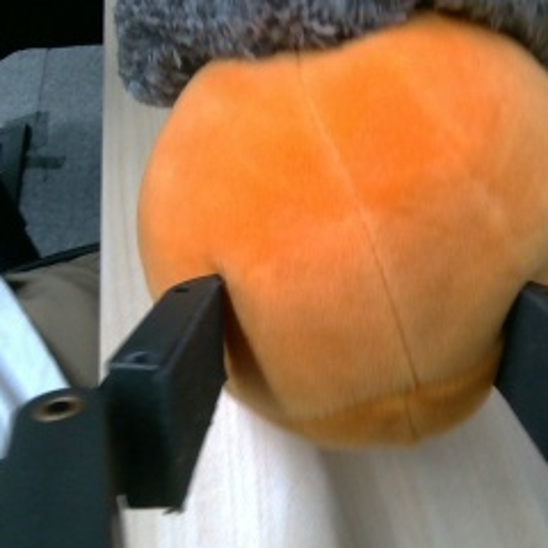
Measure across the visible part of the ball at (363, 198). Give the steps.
Physical span: about 8.0 cm
Edge pixels: (331, 52), (416, 440)
Span in pixels = sqrt((416 - 331)^2 + (440 - 52)^2) = 397 px
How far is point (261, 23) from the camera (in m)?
0.097
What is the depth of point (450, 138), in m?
0.089
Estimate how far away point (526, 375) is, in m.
0.088
